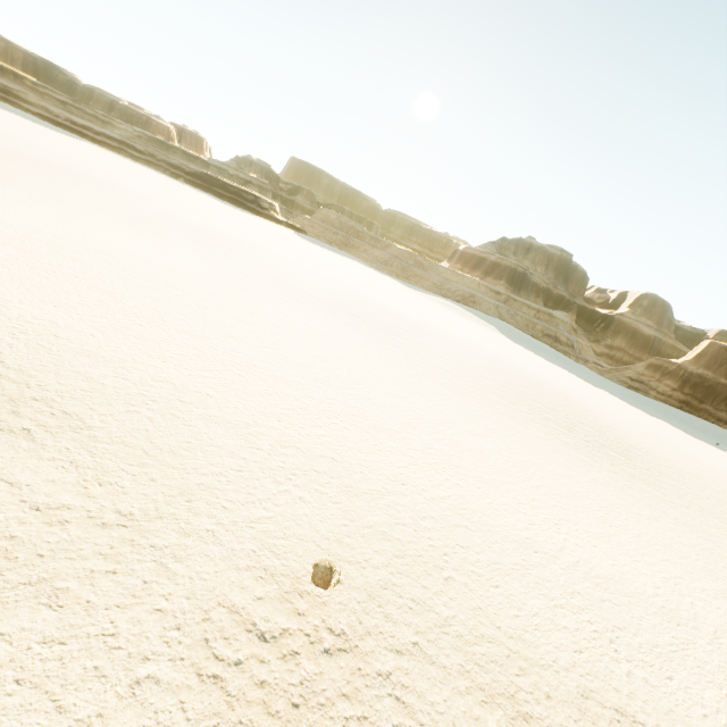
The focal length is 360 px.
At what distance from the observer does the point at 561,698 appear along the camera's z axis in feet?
19.1

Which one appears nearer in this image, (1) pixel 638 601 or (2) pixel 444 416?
(1) pixel 638 601

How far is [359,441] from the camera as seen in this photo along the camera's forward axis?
35.0ft

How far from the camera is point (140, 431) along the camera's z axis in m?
7.38

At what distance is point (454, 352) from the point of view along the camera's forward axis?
31.1 m

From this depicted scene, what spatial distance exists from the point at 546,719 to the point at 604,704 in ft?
4.82

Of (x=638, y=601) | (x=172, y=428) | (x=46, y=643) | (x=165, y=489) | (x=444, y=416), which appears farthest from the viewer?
(x=444, y=416)

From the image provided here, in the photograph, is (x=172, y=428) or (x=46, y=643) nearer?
(x=46, y=643)

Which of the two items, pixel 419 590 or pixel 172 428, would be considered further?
pixel 172 428

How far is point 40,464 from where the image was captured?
5812 mm

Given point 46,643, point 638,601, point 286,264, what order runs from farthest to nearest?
point 286,264, point 638,601, point 46,643

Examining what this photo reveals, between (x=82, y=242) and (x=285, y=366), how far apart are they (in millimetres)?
12158

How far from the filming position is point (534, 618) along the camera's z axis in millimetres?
7145

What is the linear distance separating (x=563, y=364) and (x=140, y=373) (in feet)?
240

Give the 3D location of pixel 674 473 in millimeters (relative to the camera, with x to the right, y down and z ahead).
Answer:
(20245, 7143, 23688)

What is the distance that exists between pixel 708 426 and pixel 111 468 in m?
79.4

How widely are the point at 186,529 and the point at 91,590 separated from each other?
1409mm

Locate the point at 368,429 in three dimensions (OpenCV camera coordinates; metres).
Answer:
(0.16, 2.11, 11.55)

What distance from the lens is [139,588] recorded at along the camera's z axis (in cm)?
477

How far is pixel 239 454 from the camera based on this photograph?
7.96m

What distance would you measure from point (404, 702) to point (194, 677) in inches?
107

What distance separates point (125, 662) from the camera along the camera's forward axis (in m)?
4.04

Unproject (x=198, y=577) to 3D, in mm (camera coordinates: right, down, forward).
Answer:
(-2369, 3070, 5211)
